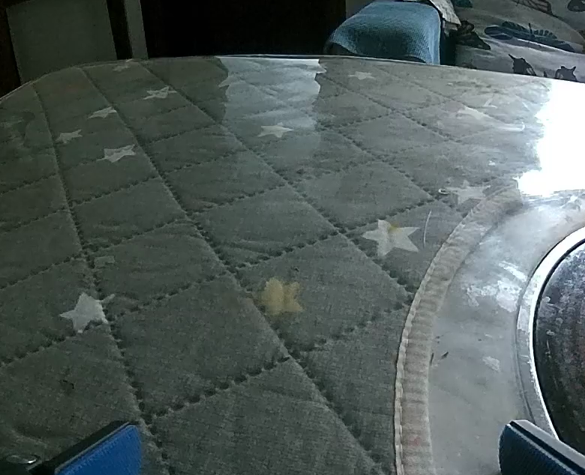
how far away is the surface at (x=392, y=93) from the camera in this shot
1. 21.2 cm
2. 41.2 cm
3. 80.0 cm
2.
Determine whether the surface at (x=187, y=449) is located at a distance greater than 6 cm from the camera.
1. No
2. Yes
2.
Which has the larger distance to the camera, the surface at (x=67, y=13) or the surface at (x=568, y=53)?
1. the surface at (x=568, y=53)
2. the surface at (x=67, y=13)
2.
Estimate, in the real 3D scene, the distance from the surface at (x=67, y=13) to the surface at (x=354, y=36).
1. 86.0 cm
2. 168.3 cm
2.
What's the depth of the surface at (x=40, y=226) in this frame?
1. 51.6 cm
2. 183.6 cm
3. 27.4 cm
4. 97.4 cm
3.
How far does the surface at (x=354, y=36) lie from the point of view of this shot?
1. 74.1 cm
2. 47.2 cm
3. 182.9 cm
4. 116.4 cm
4.
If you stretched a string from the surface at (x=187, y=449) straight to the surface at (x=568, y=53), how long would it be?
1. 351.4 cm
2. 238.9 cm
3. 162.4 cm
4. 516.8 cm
3.
